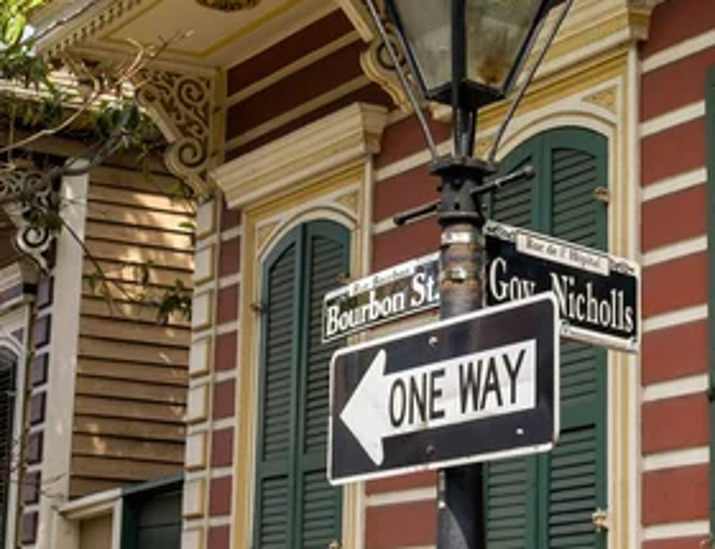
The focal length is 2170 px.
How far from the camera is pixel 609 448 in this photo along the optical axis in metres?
8.89

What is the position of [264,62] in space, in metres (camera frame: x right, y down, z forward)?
(-0.53, -1.20, 12.24)

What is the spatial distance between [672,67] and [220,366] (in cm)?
417

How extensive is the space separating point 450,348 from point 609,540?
401 cm

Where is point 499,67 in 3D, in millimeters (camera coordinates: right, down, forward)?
(329, -481, 5024)

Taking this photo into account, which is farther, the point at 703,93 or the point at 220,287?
the point at 220,287

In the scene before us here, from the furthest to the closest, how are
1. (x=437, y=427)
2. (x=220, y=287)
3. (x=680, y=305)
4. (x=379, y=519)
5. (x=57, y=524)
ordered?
(x=57, y=524) > (x=220, y=287) > (x=379, y=519) > (x=680, y=305) > (x=437, y=427)

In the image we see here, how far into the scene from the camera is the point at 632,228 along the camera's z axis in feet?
29.3

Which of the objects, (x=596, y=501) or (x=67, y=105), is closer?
(x=596, y=501)

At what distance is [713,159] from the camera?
8.39m

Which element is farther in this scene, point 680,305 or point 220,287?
point 220,287

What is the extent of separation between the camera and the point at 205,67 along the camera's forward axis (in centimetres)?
1256

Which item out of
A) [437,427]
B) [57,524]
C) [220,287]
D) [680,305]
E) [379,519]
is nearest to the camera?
[437,427]

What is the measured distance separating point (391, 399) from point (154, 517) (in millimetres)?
8672

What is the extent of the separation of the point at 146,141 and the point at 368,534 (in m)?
5.52

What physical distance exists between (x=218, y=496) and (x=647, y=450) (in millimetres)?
3925

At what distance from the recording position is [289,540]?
11.2 m

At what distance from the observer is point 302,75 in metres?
11.9

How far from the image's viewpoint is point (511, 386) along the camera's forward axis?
15.7 ft

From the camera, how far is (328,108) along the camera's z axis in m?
11.6

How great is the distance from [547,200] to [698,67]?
111 cm

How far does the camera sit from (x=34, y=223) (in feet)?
47.4

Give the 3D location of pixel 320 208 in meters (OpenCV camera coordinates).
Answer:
(-0.19, -0.35, 11.44)
